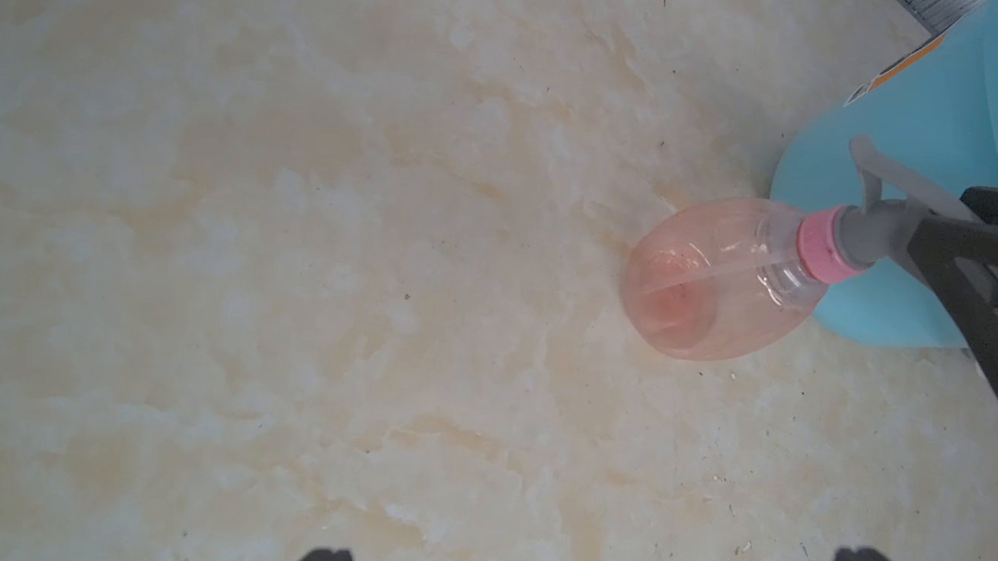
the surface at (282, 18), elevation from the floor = 0 mm
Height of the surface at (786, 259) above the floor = 117 mm
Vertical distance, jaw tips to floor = 190 mm
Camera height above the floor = 285 mm
